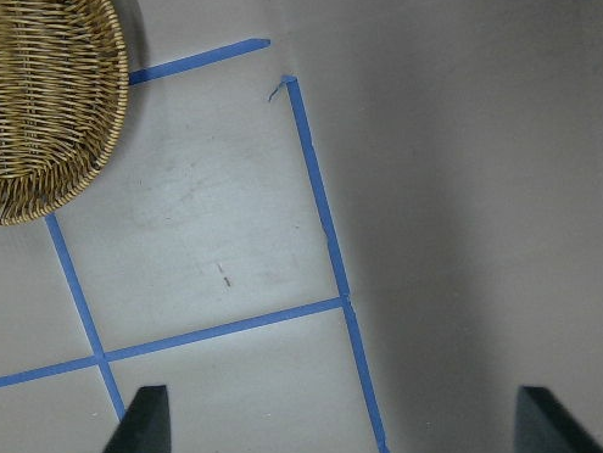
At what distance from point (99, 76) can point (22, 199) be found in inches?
4.76

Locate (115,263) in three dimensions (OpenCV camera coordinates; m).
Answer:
(-0.166, 0.033, 0.498)

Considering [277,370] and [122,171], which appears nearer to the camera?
[122,171]

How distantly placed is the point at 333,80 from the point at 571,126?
20.3cm

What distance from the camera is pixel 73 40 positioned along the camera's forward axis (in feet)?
1.467

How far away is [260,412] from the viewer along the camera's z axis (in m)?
0.537

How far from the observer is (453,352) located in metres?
0.524

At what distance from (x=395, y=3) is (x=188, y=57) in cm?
17.2

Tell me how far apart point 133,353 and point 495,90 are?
39.3 cm

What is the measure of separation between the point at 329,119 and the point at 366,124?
0.031 meters

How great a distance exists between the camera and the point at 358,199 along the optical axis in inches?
19.15

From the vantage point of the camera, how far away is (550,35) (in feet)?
1.495

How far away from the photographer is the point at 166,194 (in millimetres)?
483

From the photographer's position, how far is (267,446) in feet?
1.792

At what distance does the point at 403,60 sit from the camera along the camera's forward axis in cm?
45.8

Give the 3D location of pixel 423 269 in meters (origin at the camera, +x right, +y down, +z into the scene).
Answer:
(0.108, 0.038, 0.503)

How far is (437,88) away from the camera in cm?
46.4

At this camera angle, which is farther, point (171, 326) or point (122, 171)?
point (171, 326)

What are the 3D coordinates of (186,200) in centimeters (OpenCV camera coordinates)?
(-9.9, -2.3, 48.5)

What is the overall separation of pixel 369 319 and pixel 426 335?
5.5 cm

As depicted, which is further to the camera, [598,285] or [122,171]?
[598,285]
